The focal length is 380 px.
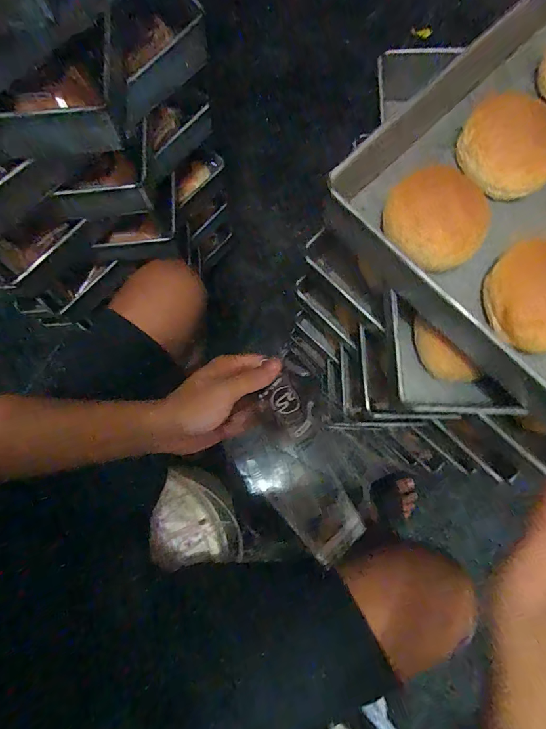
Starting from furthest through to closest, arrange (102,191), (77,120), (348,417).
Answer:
(348,417)
(102,191)
(77,120)

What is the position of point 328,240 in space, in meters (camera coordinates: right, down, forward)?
(0.069, -0.153, 0.471)

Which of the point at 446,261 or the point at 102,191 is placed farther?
the point at 102,191

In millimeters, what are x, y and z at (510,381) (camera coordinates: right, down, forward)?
(227, 16, 362)

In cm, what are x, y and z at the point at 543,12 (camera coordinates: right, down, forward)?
(26.6, -34.6, 37.4)

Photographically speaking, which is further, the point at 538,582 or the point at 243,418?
the point at 243,418

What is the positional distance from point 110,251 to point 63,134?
0.760 ft

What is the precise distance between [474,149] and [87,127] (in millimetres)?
379

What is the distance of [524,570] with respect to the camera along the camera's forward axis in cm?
20.3

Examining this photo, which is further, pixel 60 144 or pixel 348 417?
pixel 348 417

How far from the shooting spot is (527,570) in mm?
203

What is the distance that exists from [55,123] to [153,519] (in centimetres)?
51.0

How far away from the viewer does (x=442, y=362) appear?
15.29 inches

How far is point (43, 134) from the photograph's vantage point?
0.39 metres

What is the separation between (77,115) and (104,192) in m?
0.12

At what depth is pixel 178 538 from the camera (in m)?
0.56

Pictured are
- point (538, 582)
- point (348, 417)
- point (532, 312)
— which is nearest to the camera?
point (538, 582)

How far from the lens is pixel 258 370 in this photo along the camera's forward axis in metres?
0.36

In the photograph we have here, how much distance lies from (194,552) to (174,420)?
12.41 inches

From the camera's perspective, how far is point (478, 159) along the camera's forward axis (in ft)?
1.18

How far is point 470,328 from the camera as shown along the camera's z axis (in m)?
0.37

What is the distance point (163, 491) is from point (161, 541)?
0.07m

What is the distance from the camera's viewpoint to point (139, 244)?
590 millimetres
